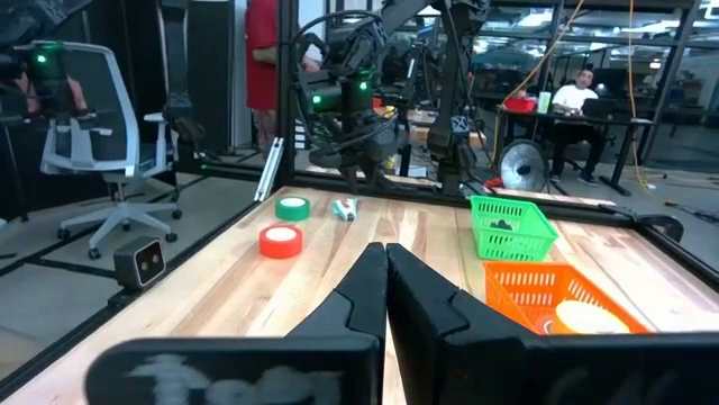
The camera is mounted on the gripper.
- I need the 3D location of the red tape roll in the camera's coordinate frame (x right, y down, z forward). What is it in m?
= (-0.107, 0.049, 0.528)
- Locate the green tape in 3D relative to the camera. Output x, y, z in m, where the axes are x right, y down, z forward.
= (-0.113, 0.007, 0.637)
